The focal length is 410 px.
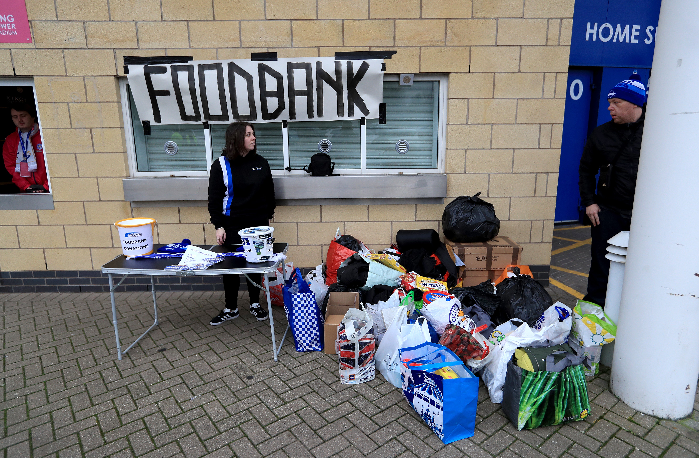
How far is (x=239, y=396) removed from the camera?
2.86 meters

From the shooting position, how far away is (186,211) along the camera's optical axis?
459cm

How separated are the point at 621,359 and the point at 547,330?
1.51 ft

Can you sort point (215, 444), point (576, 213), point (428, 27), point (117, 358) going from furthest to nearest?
1. point (576, 213)
2. point (428, 27)
3. point (117, 358)
4. point (215, 444)

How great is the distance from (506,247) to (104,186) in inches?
171

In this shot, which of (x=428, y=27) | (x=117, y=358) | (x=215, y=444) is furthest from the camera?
(x=428, y=27)

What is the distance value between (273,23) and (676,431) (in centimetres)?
463

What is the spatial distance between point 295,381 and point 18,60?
438 cm

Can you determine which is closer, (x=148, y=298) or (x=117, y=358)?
(x=117, y=358)

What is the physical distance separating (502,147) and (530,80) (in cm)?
73

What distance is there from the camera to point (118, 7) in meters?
4.14

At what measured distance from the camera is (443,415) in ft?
7.70

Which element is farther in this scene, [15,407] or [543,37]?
[543,37]

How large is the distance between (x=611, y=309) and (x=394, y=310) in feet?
5.31

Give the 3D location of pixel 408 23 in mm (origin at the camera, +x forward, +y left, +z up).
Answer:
(4168, -598, 2096)

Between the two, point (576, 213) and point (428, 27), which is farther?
point (576, 213)

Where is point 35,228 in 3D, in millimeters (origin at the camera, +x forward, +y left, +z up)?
(4633, 3558, 10)

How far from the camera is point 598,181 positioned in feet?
12.1

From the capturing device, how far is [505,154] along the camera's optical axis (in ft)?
14.6

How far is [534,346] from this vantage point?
2816 millimetres

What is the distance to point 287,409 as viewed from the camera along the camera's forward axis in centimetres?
271

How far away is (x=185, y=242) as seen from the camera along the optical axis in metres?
3.67

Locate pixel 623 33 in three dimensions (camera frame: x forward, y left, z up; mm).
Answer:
(6500, -4349, 3114)
